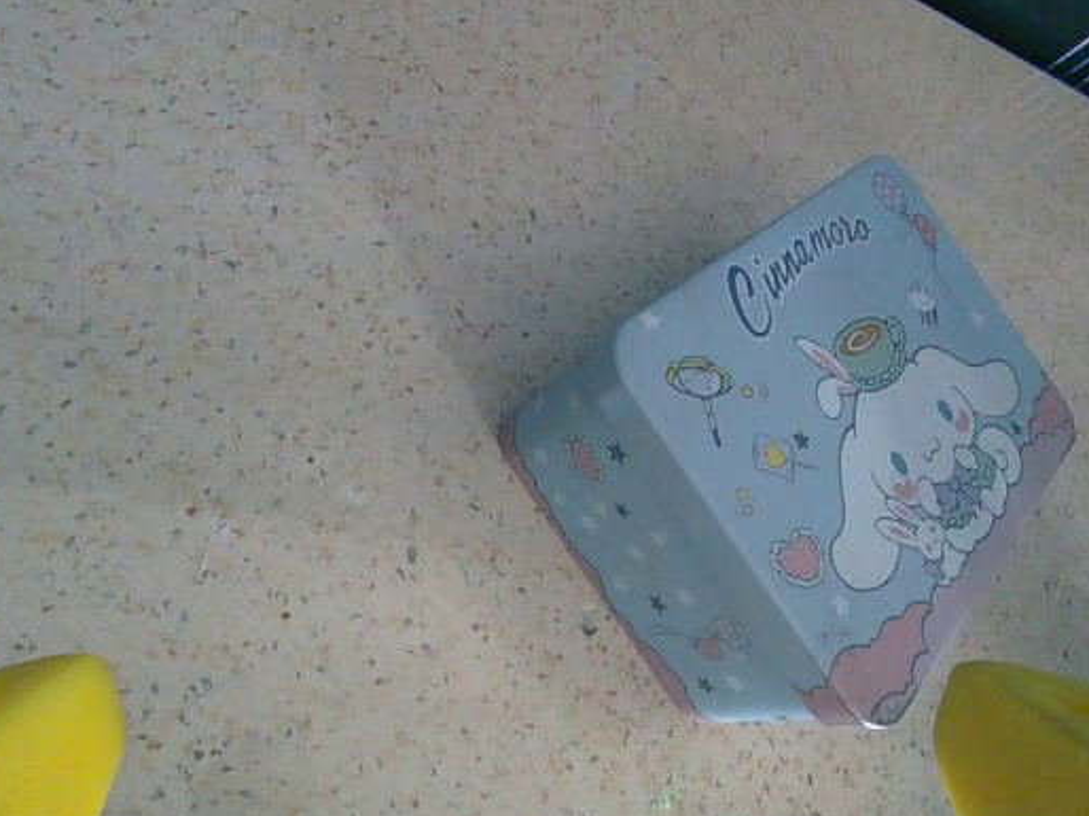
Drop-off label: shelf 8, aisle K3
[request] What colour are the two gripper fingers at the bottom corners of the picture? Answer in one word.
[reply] Yellow
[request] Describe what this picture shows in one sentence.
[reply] A pale blue box decorated with a white long-eared cartoon character sits on a speckled beige surface between two yellow gripper fingers.
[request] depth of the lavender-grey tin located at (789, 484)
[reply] 227 millimetres
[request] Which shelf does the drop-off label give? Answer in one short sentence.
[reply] The label gives shelf 8.
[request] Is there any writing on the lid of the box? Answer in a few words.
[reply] Yes, there is writing.
